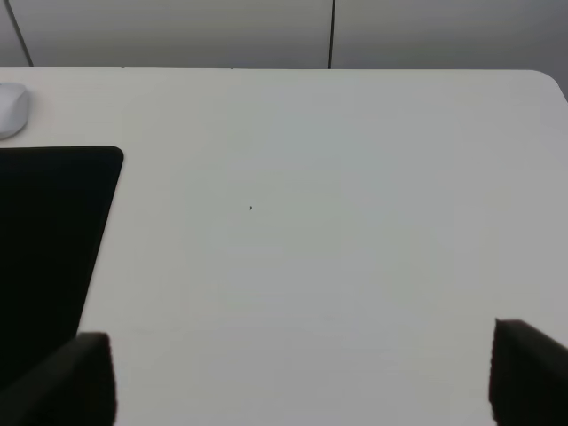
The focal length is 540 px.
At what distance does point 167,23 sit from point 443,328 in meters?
0.47

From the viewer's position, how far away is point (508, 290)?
0.44 m

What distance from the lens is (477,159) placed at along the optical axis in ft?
1.79

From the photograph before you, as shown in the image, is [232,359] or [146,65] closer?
[232,359]

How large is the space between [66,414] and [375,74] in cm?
59.9

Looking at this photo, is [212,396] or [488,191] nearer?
[212,396]

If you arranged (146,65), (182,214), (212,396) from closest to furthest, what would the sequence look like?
(212,396)
(182,214)
(146,65)

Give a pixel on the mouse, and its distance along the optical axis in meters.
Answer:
[11, 108], 0.562 meters

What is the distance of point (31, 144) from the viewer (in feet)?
1.81

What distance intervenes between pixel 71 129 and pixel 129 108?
6.4 cm

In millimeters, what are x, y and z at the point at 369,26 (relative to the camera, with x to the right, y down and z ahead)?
(102, -229, 664)

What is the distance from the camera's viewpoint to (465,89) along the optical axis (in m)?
0.62

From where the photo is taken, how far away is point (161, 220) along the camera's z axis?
0.48m

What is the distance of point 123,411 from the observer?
367 mm

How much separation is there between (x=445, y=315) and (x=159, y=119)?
35.3cm

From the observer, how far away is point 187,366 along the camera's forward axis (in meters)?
0.39

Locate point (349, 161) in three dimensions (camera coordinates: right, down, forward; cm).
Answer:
(6.3, -5.3, 54.1)

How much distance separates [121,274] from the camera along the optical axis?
44.5cm
